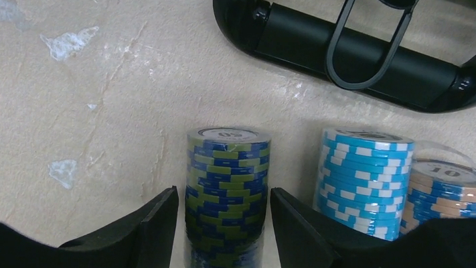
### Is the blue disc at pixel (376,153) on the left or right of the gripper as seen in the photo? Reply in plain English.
To grasp the blue disc at pixel (376,153), the jaws have to slide right.

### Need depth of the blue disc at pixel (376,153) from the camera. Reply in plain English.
The estimated depth of the blue disc at pixel (376,153) from the camera is 11.8 cm.

